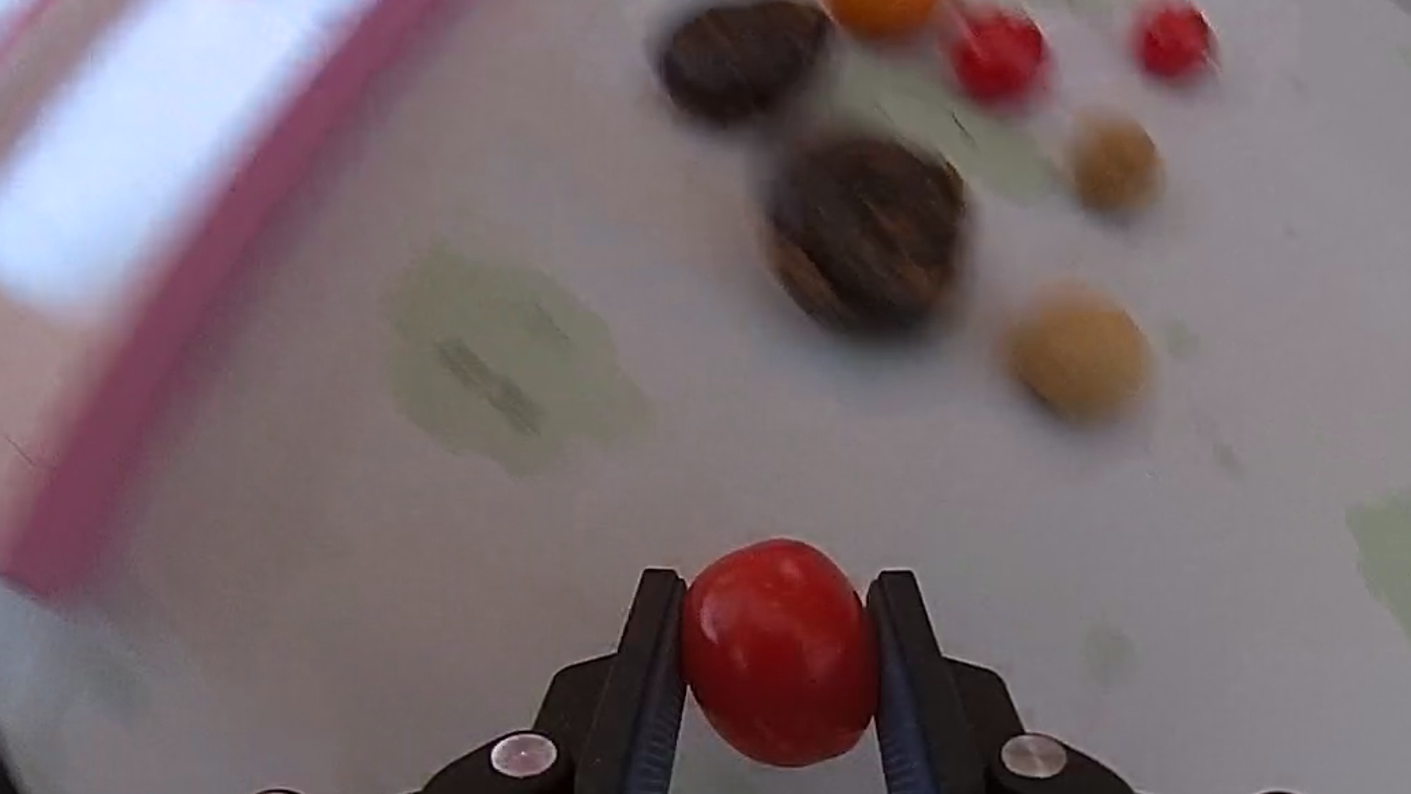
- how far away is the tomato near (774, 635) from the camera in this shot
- ~0.104 m
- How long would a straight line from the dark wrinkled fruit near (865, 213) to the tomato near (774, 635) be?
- ~0.093 m
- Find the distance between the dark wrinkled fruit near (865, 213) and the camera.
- ~0.168 m
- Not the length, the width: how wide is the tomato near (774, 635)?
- ~0.025 m
